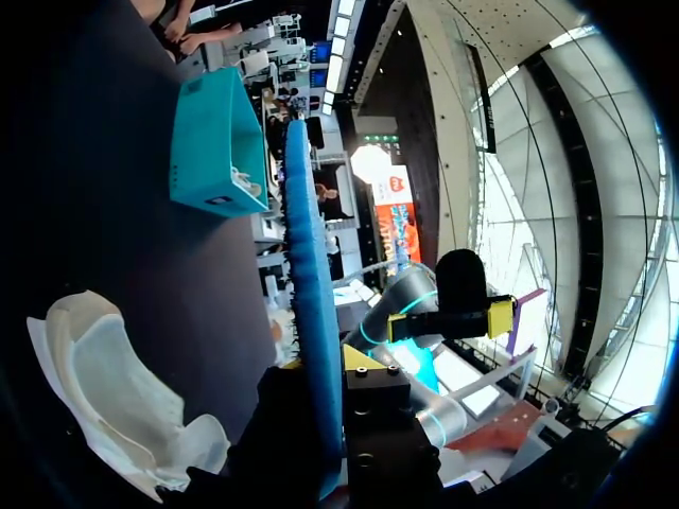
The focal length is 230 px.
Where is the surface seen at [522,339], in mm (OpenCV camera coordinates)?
(2021, 876, 1712)

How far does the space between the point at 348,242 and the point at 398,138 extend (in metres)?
3.585

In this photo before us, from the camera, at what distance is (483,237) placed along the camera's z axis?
4.631 meters

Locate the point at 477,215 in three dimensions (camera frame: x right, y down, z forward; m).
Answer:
(3.454, -1.081, 4.677)

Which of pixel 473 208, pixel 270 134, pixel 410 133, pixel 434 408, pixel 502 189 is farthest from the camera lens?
pixel 410 133

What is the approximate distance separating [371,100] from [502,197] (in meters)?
4.912

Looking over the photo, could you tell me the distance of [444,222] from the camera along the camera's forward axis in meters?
5.400

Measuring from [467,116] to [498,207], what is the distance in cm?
232.9

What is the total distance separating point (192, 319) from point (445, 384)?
12.741ft

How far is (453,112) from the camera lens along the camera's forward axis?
407.3 centimetres

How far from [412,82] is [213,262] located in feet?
23.066

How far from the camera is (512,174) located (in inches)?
140.16

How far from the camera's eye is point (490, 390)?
2.291 metres

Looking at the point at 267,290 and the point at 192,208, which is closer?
the point at 192,208

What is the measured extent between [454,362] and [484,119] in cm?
536.6

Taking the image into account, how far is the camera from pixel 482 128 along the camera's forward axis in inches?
149.86

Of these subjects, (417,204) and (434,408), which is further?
(417,204)

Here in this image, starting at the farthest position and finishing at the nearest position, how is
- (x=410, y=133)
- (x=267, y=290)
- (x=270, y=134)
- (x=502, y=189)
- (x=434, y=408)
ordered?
(x=410, y=133) → (x=502, y=189) → (x=267, y=290) → (x=270, y=134) → (x=434, y=408)

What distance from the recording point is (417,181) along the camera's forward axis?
6.015 meters

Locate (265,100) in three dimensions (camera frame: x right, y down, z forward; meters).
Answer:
(-0.746, -1.661, 1.818)

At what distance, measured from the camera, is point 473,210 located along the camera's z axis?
474.6cm

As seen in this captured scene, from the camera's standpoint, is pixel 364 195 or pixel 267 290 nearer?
pixel 267 290

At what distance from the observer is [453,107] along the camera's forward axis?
4003 millimetres
